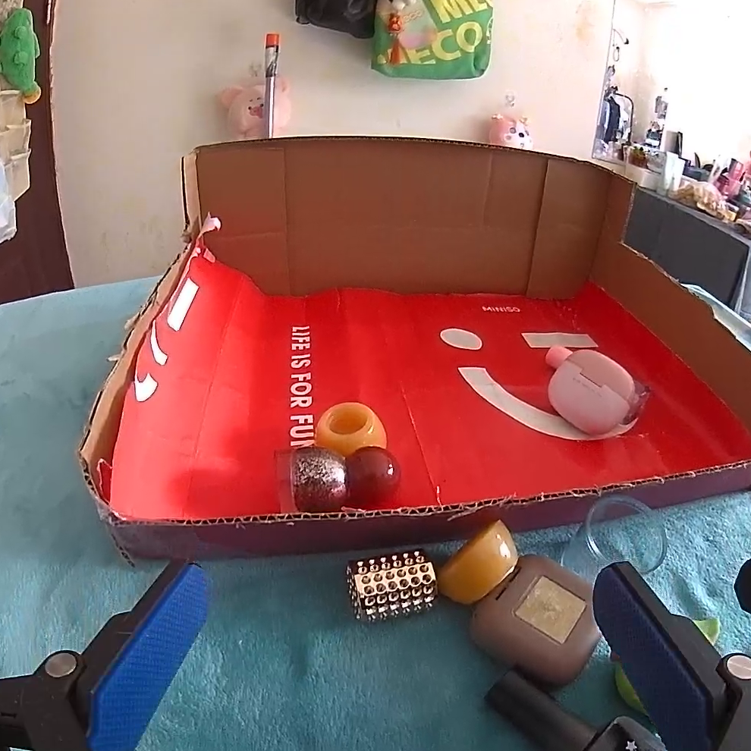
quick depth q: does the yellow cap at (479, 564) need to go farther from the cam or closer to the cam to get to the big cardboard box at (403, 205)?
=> farther
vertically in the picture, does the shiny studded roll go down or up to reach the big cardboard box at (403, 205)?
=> up
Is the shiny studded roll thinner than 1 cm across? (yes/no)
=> no
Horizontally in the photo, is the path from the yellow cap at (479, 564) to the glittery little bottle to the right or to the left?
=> left
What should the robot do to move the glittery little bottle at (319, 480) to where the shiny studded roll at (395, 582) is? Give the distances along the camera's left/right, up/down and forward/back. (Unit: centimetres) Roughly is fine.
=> 3 cm right, then 3 cm down, then 3 cm back
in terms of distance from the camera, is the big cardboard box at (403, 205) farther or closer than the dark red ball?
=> farther
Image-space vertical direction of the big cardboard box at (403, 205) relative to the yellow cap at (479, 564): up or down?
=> up
